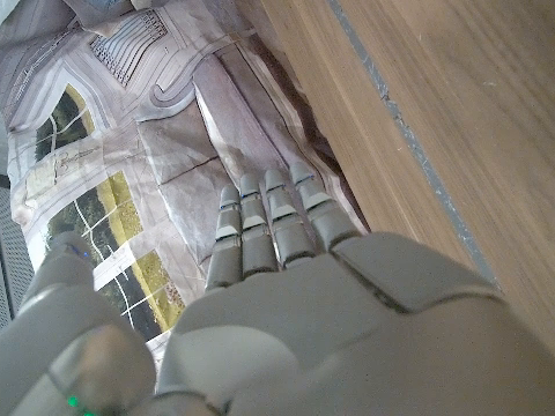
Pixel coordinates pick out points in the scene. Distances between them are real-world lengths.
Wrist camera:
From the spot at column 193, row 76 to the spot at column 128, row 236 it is 0.359 metres.
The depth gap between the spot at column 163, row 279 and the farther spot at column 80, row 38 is 0.114 metres.
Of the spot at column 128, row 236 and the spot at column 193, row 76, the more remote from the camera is the spot at column 193, row 76.
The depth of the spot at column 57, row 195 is 0.524 metres.
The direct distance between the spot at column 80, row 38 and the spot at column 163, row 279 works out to 0.623 metres.
